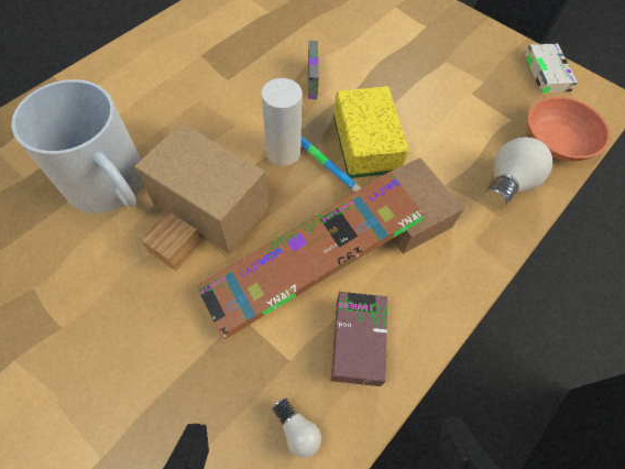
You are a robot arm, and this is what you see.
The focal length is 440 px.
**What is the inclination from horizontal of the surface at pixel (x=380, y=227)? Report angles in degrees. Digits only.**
11

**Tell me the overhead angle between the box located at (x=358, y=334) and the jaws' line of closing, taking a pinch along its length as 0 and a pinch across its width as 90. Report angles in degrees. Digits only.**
83

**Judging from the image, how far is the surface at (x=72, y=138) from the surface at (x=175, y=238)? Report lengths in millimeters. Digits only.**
171

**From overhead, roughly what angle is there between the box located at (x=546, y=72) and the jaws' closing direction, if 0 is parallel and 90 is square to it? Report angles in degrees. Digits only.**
86

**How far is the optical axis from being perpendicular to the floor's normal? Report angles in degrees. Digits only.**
61

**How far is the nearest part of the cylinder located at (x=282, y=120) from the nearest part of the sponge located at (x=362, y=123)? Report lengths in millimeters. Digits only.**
47

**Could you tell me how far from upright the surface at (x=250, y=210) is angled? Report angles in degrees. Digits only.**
0

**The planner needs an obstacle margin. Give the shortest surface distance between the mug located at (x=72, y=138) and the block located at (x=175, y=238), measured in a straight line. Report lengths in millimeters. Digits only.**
27

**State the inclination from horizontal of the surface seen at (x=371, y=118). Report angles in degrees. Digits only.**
0

